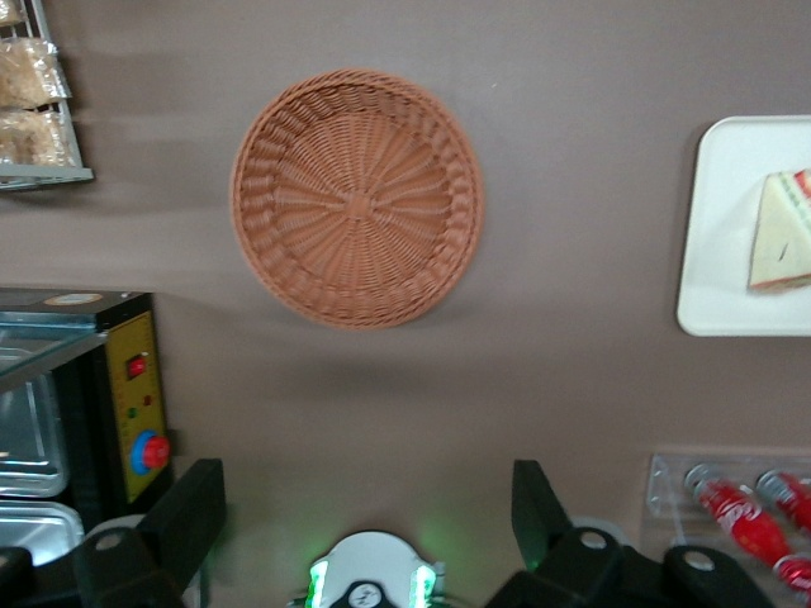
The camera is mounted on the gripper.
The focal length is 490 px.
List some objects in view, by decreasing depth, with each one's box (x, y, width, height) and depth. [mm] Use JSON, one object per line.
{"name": "clear plastic tray", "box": [640, 453, 171, 155], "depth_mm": 712}
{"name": "cake slice", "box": [749, 170, 62, 121], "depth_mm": 607}
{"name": "round wicker basket", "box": [232, 70, 252, 259], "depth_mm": 603}
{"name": "red soda bottle", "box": [684, 464, 108, 103], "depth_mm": 592}
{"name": "clear plastic tray", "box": [0, 500, 84, 66], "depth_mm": 586}
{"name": "clear plastic tray", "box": [0, 347, 68, 151], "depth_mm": 584}
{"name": "white square plate", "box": [677, 115, 134, 221], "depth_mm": 580}
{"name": "plastic wrapped bread", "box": [0, 110, 76, 56], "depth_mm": 569}
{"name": "plastic wrapped bread", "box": [0, 38, 68, 71], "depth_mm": 559}
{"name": "black yellow oven", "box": [0, 288, 172, 243], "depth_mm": 553}

